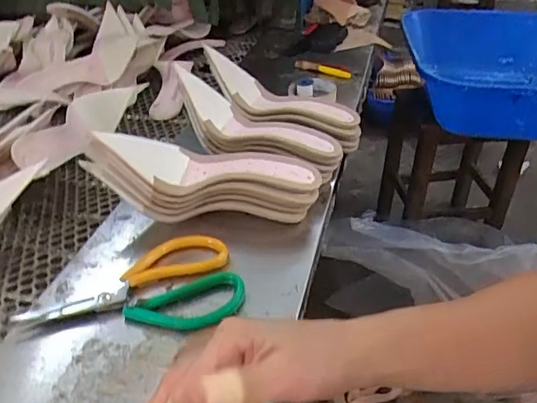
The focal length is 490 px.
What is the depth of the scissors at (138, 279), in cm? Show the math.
Edges: (28, 326), (214, 237)
Actual size across the view ≈ 18.9 cm
Size in pixels = √((214 - 28)² + (326 - 237)²) = 206 px
Depth = focal length × actual size / size in pixels = 490 × 18.9 / 206 = 45.0 cm
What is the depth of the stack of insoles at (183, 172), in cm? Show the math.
Edges: (78, 163), (319, 195)
Actual size across the view ≈ 25.6 cm
Size in pixels = √((319 - 78)² + (195 - 163)²) = 243 px
Depth = focal length × actual size / size in pixels = 490 × 25.6 / 243 = 51.6 cm
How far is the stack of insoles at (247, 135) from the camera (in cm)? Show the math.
Edges: (178, 82), (342, 157)
Actual size across the view ≈ 21.7 cm
Size in pixels = √((342 - 178)² + (157 - 82)²) = 180 px
Depth = focal length × actual size / size in pixels = 490 × 21.7 / 180 = 59.1 cm
